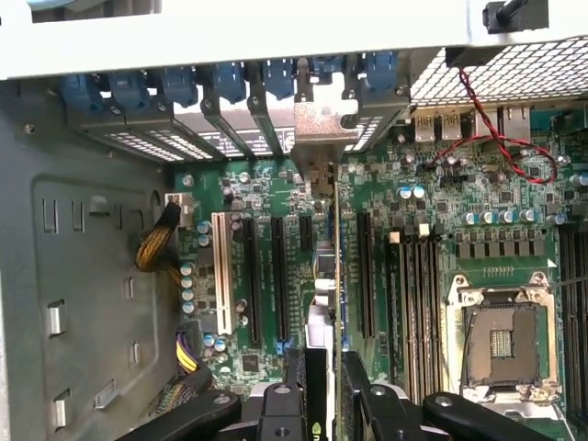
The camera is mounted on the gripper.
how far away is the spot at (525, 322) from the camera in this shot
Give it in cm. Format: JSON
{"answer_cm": 25.6}
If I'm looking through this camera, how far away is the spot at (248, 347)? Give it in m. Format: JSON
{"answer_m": 0.266}
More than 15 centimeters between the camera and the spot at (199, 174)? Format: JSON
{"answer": true}
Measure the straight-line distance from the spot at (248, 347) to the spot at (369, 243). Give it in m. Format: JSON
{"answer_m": 0.117}
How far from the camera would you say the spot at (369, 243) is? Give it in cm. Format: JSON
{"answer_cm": 25.7}
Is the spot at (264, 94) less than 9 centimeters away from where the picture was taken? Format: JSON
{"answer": false}
